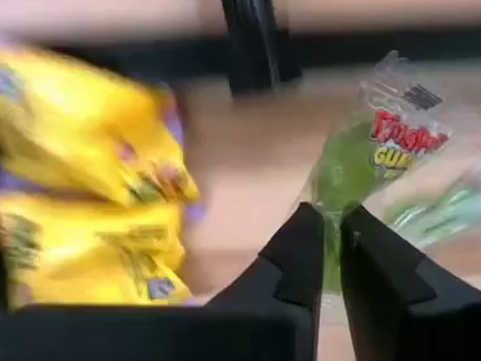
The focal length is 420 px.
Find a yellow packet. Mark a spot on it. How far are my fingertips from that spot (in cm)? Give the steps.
Where the fingertips would meet: at (332, 224), depth ≈ 11.0 cm
Yellow packet: at (92, 252), depth ≈ 16.1 cm
Ahead = object depth - fingertip depth = 16.1 - 11.0 = 5.1 cm
Right of the fingertips ≈ -8.8 cm
Down from the fingertips ≈ 2.0 cm
Total distance = sqrt(ahead^2 + right^2 + down^2) = sqrt(5.1^2 + (-8.8)^2 + 2.0^2) = 10.4 cm
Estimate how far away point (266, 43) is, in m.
0.146
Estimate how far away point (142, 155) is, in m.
0.154
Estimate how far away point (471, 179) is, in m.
0.185
